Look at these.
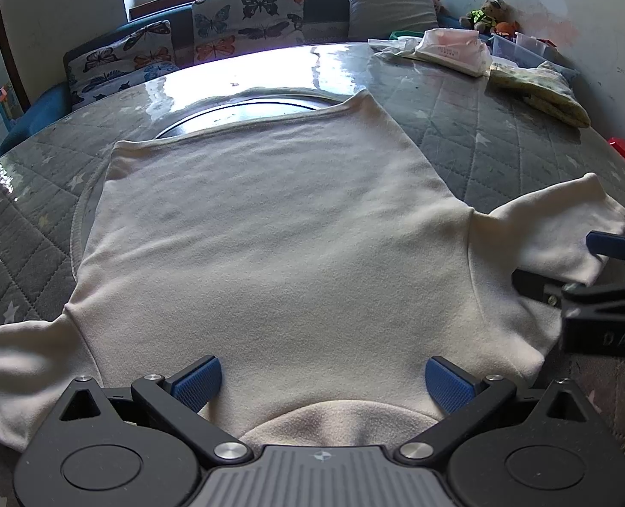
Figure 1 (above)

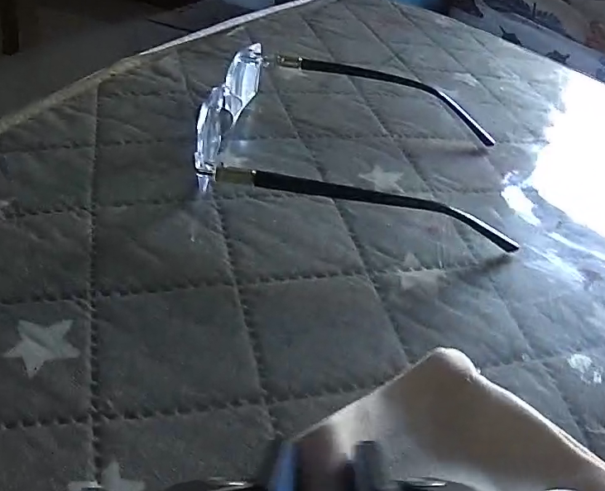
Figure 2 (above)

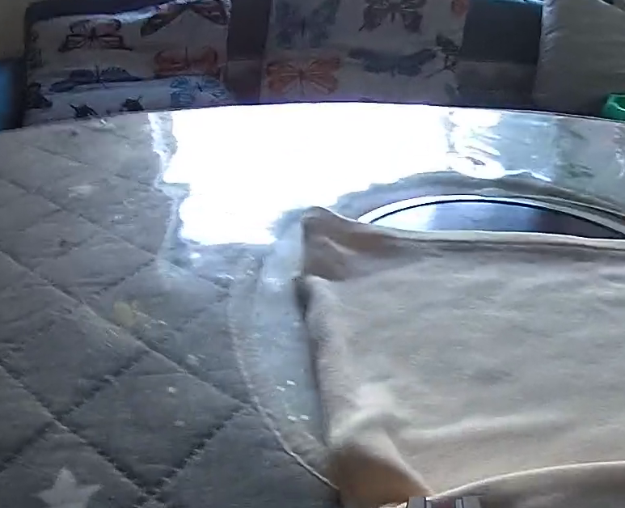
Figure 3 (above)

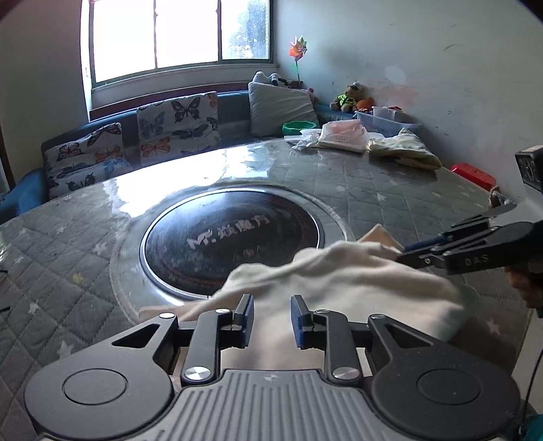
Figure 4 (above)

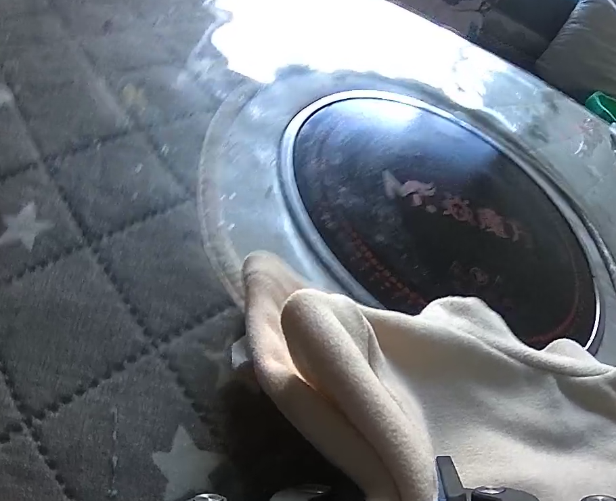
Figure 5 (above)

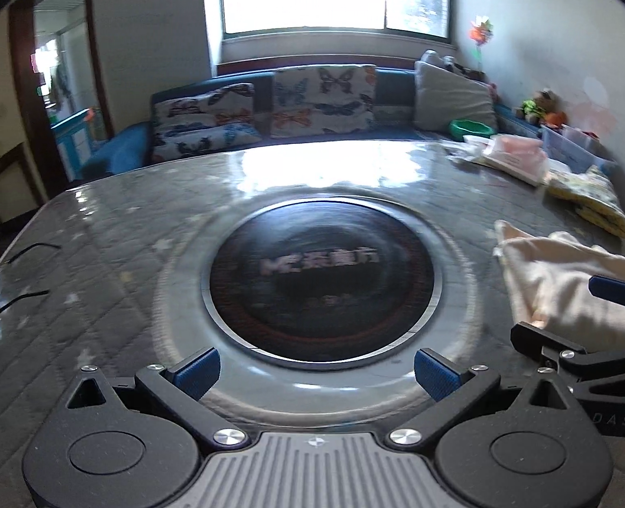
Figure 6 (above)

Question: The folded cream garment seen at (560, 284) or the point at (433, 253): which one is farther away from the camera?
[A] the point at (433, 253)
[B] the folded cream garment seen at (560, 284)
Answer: A

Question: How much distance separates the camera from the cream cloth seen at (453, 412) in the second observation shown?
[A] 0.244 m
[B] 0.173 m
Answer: B

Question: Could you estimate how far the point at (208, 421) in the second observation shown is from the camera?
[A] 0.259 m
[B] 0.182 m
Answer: B

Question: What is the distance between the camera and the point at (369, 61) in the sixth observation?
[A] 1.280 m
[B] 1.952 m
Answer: B

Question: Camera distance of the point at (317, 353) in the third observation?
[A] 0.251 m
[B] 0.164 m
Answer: A

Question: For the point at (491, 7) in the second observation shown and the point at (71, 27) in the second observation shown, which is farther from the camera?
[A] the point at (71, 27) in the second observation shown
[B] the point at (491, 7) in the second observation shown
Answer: A

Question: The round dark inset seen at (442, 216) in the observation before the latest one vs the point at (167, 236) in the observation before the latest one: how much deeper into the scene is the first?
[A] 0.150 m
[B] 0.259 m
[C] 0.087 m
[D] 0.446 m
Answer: C

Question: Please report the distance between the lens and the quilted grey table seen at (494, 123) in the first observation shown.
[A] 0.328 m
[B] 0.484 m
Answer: A

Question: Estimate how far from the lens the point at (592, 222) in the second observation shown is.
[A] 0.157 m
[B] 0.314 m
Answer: B

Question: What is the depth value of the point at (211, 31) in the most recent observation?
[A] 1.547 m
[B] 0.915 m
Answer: A

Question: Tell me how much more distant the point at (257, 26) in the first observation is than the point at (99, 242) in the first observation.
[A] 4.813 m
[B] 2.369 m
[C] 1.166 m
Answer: C

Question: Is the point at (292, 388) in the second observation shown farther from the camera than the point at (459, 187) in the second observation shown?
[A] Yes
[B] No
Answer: B

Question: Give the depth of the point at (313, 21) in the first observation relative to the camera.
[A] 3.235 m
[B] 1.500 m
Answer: B

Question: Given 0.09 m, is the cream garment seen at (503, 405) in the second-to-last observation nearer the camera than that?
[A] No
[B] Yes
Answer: A

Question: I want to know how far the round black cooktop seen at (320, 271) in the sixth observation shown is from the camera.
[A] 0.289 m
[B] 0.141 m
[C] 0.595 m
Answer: A

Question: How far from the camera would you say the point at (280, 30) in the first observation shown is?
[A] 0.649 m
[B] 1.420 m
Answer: B

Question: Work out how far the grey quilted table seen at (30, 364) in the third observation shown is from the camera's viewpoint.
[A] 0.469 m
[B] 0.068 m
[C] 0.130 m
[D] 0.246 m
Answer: D

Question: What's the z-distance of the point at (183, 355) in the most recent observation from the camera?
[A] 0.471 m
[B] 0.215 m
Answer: B

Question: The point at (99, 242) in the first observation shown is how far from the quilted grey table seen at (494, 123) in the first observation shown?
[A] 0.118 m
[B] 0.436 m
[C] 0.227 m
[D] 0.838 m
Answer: B

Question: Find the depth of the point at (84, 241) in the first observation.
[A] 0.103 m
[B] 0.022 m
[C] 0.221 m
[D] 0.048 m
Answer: C

